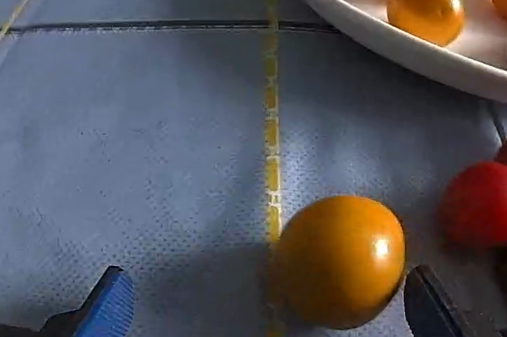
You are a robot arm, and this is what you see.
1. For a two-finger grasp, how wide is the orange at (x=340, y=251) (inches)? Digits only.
1.4
